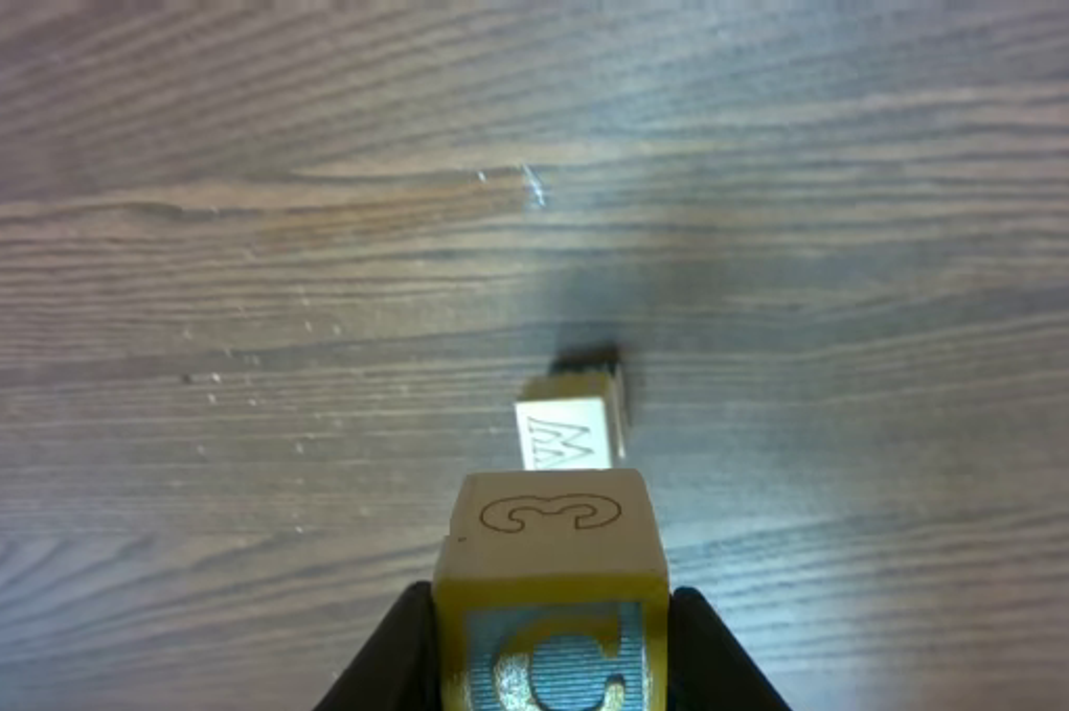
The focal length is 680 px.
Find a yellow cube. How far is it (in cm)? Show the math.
Position in the image: (553, 563)
Edges: (438, 611), (666, 611)
Size in pixels = 666 - 438 = 228 px
Actual size: about 2.8 cm
Distance from the camera = focal length * actual size / size in pixels = 680 * 2.8 / 228 = 8.4 cm
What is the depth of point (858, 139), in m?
0.241
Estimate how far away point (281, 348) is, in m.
0.297
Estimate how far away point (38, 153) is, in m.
0.288
